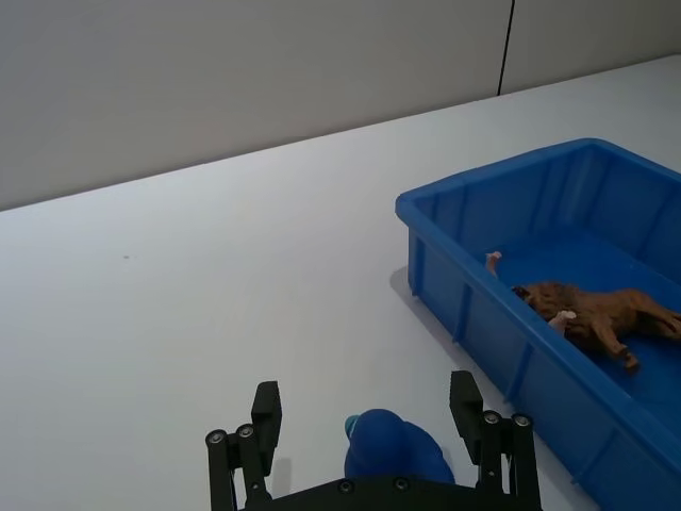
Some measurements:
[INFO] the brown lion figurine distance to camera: 22.3 cm
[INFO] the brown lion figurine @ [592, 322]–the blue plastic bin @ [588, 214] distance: 13.0 cm
